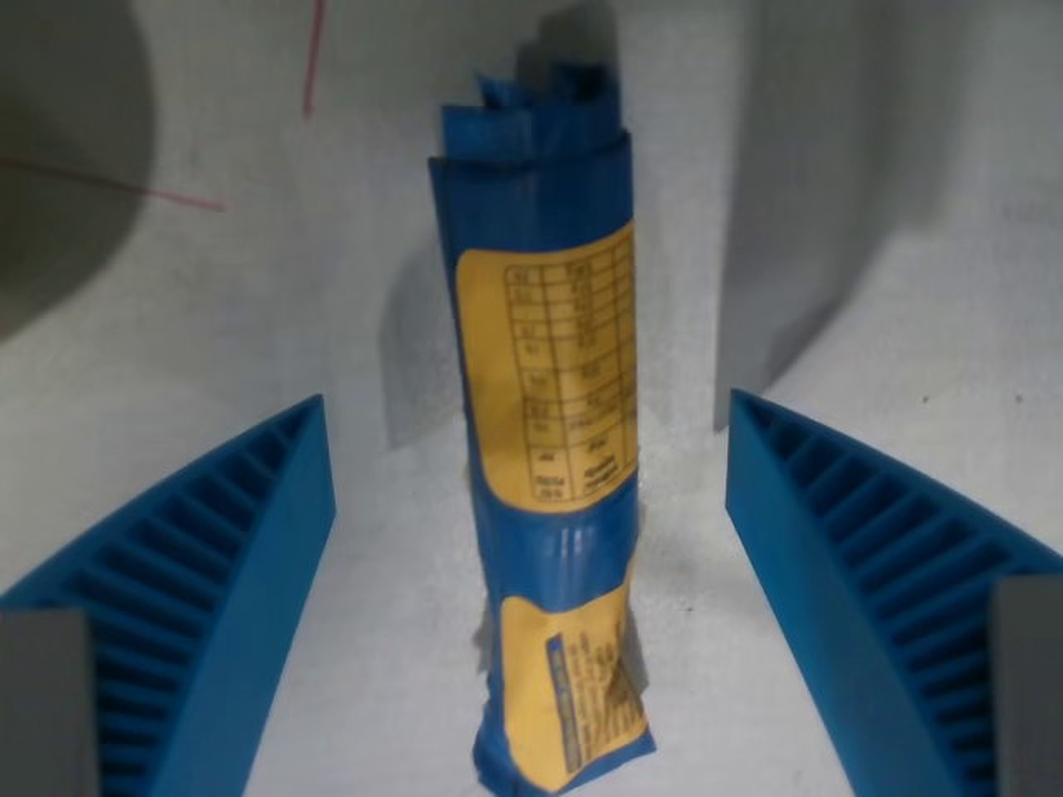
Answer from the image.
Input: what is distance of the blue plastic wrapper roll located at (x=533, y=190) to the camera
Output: 159 millimeters
